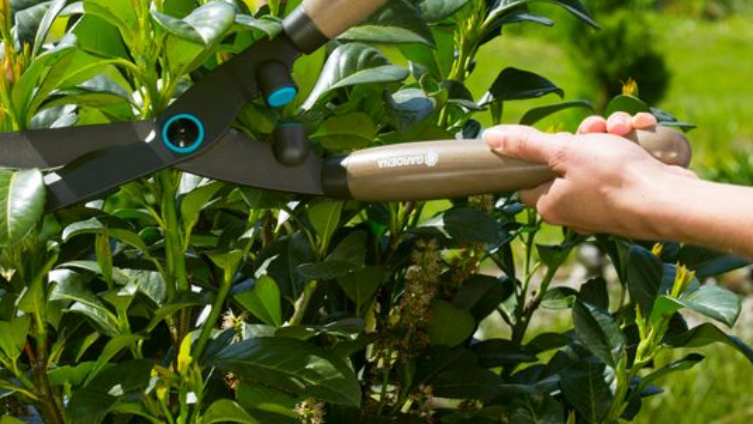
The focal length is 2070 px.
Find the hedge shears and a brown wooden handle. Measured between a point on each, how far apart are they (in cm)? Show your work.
Hedge shears: at (251, 78), depth ≈ 137.2 cm
Brown wooden handle: at (460, 169), depth ≈ 134.5 cm
Offset across the image ≈ 15.0 cm
Depth offset = 137.2 - 134.5 = 2.7 cm
Distance = sqrt(offset across the image^2 + depth offset^2) = sqrt(15.0^2 + 2.7^2) = 15.2 cm
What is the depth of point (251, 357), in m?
1.352
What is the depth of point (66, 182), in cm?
132.3
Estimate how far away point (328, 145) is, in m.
1.430
